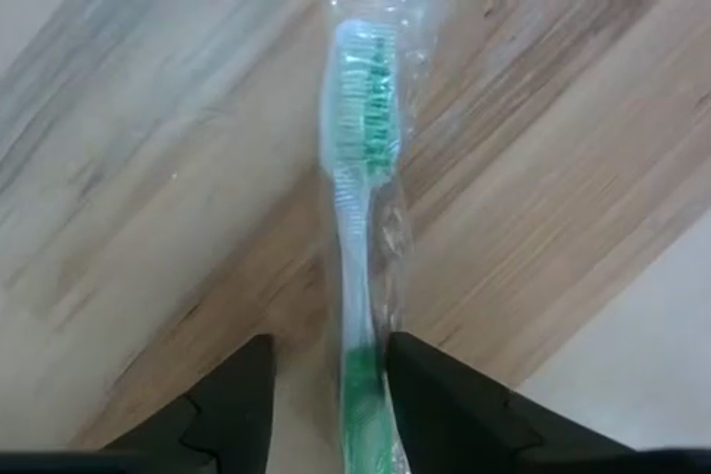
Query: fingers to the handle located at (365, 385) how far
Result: About 11 mm straight-line.
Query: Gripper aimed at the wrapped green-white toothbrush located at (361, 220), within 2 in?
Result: yes
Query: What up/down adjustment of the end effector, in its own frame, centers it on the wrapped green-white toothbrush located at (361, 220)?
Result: It's 29 mm up in the gripper's frame.
